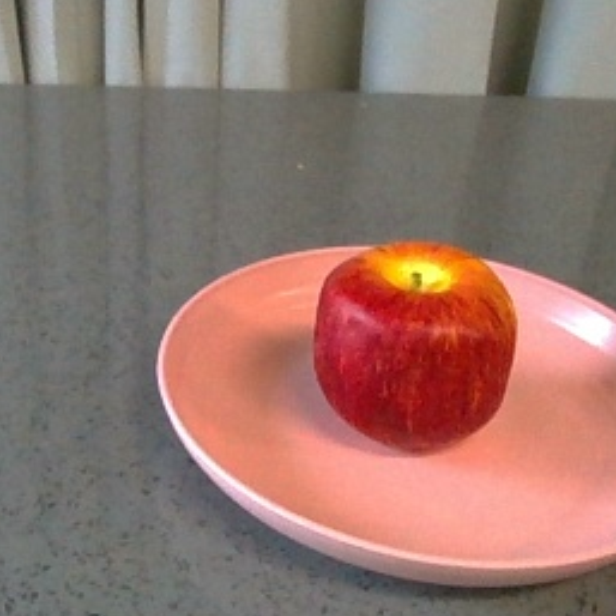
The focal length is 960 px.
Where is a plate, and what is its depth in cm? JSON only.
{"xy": [590, 463], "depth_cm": 33.4}
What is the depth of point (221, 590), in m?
0.29
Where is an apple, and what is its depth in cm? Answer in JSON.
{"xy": [413, 315], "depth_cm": 30.5}
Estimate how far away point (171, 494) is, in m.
0.32
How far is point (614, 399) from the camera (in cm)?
35.7
